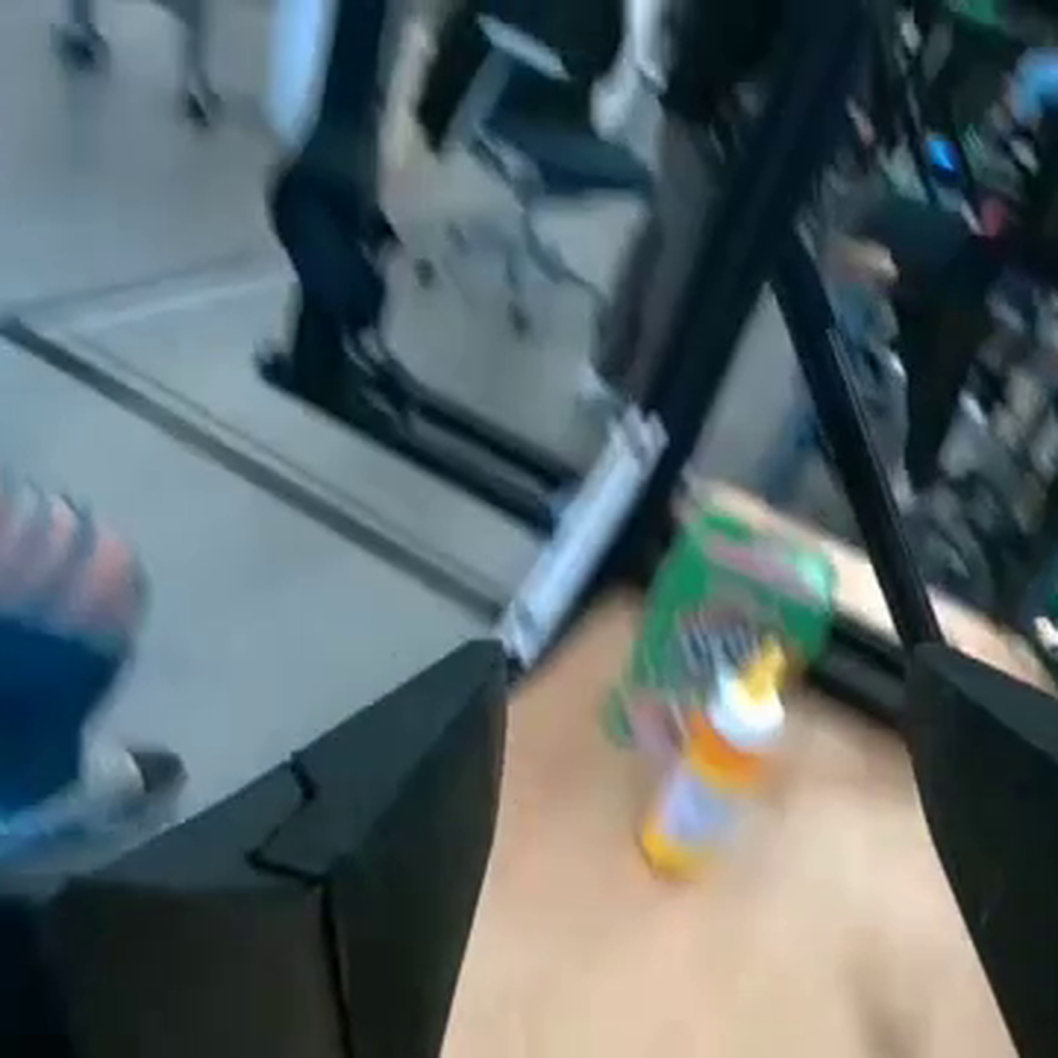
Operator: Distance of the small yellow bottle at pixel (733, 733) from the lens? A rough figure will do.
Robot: 38 cm.
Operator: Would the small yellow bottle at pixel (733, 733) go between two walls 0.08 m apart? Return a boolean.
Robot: true
